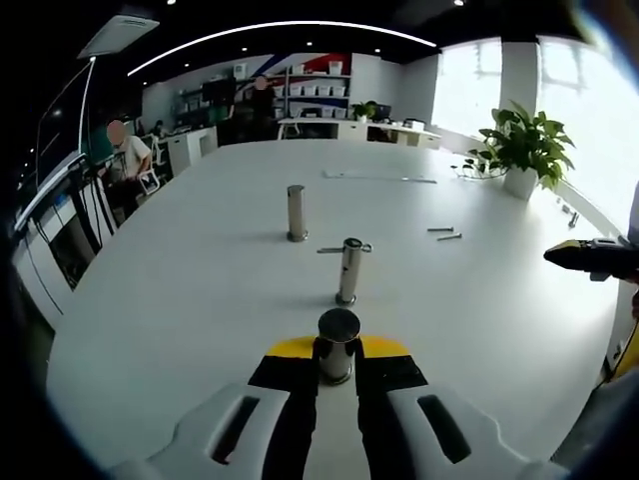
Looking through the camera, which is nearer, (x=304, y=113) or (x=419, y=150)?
(x=419, y=150)

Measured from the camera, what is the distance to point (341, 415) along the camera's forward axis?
103 mm

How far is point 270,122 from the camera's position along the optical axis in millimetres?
3896

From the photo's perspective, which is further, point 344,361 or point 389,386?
point 344,361

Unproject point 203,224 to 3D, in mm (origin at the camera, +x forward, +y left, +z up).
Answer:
(274, 195, 29)

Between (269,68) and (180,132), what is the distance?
267.5cm

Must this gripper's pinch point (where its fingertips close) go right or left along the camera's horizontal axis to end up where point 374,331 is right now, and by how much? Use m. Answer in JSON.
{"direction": "right", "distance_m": 0.030}

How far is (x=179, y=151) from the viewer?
91.74 inches

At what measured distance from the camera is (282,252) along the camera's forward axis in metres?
0.233

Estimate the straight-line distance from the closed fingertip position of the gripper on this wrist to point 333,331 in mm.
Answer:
29

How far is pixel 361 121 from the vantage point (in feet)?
9.241

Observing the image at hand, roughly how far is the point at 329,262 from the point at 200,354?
0.156 meters

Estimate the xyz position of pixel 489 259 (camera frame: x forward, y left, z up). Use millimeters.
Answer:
(240, -222, -22)

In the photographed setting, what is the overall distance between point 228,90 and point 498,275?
4.246 m

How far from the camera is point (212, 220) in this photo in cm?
28.3

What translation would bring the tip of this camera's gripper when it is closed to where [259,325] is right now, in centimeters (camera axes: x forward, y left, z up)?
(4.1, 6.4, -0.8)

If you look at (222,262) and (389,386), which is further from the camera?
(222,262)

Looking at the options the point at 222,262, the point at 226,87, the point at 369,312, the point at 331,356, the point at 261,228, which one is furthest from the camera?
the point at 226,87

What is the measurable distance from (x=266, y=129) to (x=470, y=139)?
3.952m

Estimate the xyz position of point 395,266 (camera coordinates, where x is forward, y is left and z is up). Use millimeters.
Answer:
(224, -69, -25)

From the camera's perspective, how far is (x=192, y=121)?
3523mm

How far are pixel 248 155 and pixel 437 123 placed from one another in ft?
12.915

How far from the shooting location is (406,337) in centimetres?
15.3

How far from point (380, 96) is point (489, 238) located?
5323mm

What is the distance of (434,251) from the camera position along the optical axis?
0.814 feet

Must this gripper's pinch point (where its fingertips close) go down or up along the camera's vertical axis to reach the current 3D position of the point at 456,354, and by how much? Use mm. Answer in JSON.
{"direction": "down", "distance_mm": 33}

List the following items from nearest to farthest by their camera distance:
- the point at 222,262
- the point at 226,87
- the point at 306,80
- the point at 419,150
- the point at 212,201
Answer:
the point at 222,262 → the point at 212,201 → the point at 419,150 → the point at 226,87 → the point at 306,80
